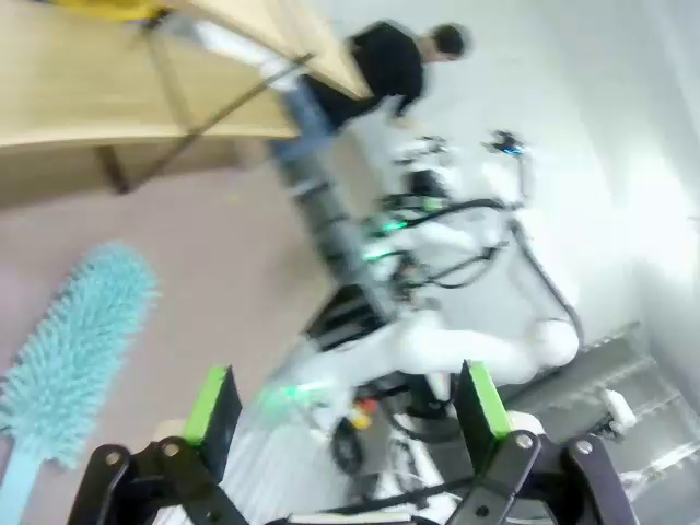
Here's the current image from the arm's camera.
what is distance between the spot at [170, 488] and the spot at [144, 265]
Give it in meters. -> 0.52 metres
Is the spot at [144, 265] out past 0.3 metres from the camera? (Y/N) -> Y
Checking: how far is the spot at [506, 30] from my camera right now? Give it in meters. -> 2.85 metres
Which is closer: the spot at [433, 458], the spot at [662, 73]? -> the spot at [662, 73]
